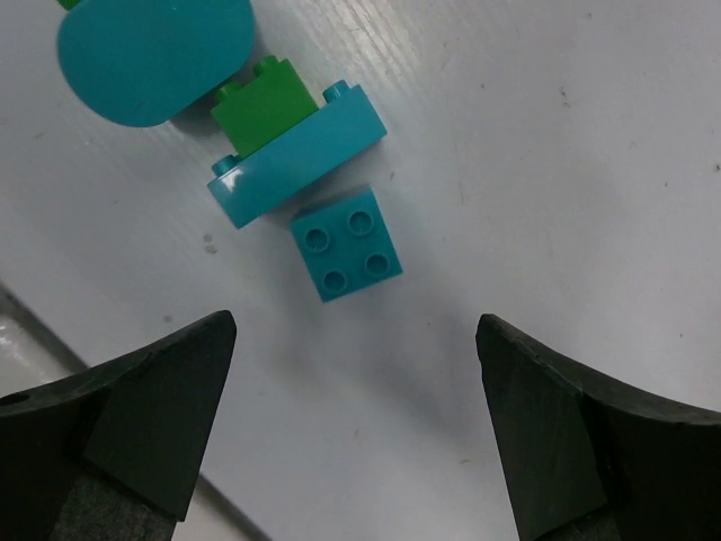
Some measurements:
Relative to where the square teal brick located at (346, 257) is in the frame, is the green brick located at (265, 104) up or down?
up
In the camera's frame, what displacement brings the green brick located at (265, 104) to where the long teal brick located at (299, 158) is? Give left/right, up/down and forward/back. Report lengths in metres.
0.011 right, 0.017 down and 0.004 forward
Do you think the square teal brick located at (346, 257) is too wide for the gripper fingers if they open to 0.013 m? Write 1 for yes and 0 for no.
1
